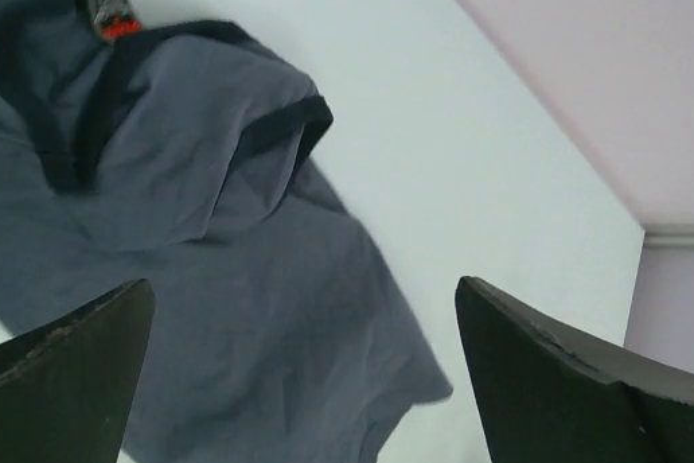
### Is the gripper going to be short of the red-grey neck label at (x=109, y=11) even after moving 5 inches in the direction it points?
yes

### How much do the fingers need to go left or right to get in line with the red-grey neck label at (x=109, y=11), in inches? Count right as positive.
-4.4

